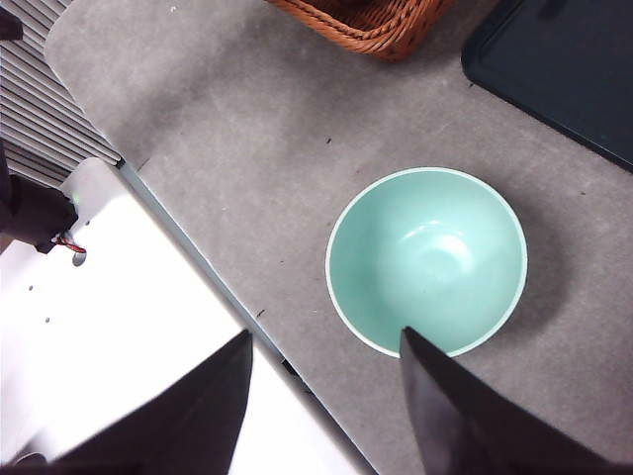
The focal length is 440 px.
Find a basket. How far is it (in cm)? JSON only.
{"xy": [383, 29], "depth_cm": 31.9}
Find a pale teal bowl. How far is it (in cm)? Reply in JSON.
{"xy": [427, 256], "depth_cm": 32.1}
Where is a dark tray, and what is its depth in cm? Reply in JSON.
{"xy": [555, 56], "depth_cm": 32.6}
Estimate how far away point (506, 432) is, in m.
0.073
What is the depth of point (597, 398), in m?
0.258
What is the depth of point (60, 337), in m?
0.435
